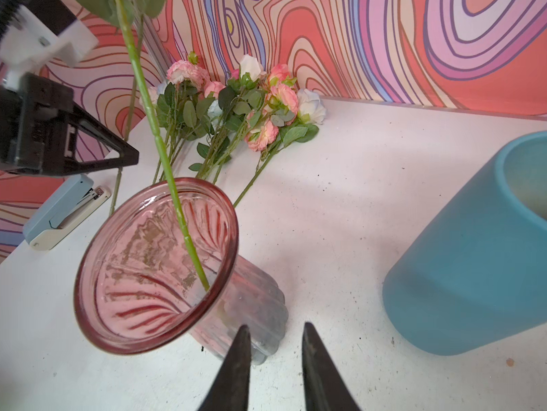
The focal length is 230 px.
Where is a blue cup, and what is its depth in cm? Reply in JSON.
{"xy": [509, 260], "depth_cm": 11.7}
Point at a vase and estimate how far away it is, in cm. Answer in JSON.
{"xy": [143, 300], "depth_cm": 14.8}
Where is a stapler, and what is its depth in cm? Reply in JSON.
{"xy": [74, 200], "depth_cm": 44.4}
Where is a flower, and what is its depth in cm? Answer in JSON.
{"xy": [311, 109], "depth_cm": 46.3}
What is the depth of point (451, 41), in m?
0.408
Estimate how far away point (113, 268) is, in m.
0.146
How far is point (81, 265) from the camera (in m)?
0.136
